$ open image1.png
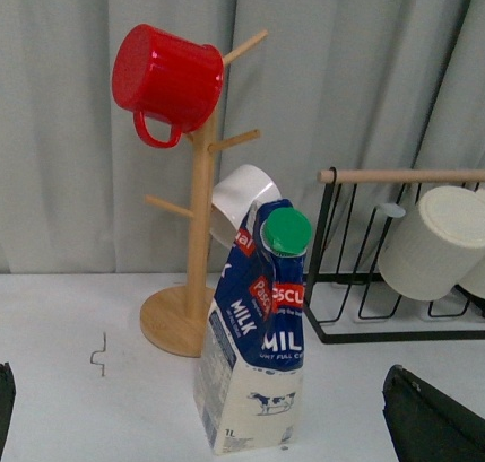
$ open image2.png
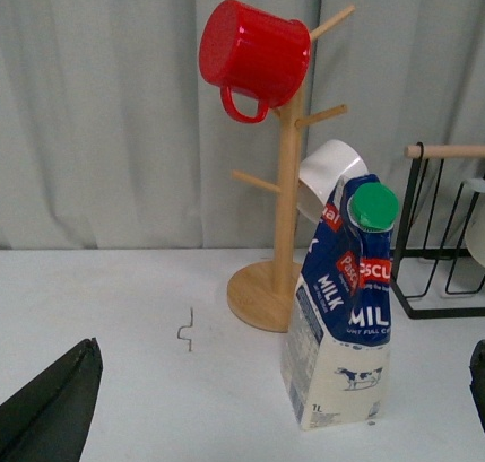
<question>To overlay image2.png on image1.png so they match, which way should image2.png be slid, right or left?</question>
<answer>Left.</answer>
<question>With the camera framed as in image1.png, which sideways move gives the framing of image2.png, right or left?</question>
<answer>Left.</answer>
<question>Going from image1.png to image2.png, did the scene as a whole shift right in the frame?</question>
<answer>Yes.</answer>
